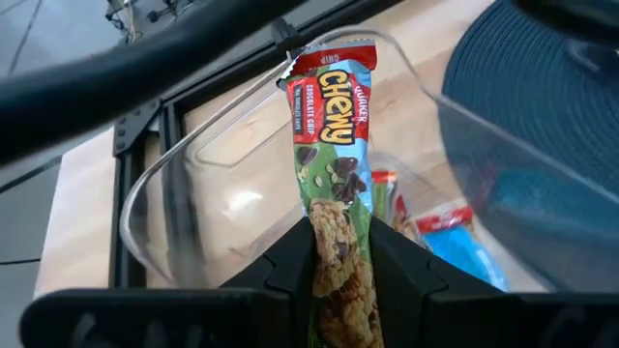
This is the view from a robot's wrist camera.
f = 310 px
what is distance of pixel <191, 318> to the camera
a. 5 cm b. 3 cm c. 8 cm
b
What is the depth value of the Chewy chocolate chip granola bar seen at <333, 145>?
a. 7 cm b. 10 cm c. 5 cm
b
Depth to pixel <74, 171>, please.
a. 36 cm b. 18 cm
a
